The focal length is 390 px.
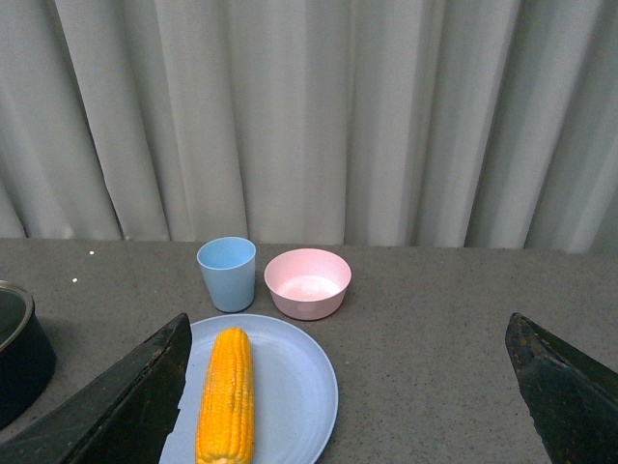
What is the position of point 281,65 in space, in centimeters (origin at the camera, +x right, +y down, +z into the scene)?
(-3.8, -23.4, 52.3)

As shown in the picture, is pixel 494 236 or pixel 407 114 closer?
pixel 407 114

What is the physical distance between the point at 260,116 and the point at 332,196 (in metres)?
0.17

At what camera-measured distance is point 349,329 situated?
49.8cm

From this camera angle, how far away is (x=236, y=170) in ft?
2.00

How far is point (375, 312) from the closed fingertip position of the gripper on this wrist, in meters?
0.44

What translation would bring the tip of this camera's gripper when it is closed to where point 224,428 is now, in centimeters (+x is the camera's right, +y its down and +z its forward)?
(-8.0, 14.0, 22.4)

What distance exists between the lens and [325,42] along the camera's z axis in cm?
51.3

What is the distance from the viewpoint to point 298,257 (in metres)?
0.58

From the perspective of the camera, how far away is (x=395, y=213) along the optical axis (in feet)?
2.12

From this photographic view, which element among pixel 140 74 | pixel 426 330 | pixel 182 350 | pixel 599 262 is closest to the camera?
pixel 182 350

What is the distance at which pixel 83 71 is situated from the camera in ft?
1.69

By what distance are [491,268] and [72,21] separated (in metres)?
0.69

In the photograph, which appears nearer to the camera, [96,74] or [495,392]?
[495,392]

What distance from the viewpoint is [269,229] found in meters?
0.68

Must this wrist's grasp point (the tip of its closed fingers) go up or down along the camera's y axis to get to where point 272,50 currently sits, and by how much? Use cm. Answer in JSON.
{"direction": "up", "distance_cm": 27.3}

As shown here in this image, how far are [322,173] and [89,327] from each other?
39.4 cm

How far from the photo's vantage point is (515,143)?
592mm

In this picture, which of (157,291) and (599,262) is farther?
(599,262)

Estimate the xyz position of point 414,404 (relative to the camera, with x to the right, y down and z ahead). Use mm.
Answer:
(110, 176, 401)

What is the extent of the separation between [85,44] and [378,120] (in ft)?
1.35

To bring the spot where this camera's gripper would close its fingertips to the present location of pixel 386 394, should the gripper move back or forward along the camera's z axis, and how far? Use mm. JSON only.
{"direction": "forward", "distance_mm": 311}

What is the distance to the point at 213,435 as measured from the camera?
31.9 cm

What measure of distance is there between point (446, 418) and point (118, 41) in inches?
24.18

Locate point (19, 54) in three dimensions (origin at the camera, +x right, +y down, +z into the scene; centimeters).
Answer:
(-39.6, -24.9, 52.1)

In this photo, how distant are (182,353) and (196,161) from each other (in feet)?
1.78

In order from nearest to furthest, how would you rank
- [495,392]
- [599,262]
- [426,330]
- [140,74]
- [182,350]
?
1. [182,350]
2. [495,392]
3. [426,330]
4. [140,74]
5. [599,262]
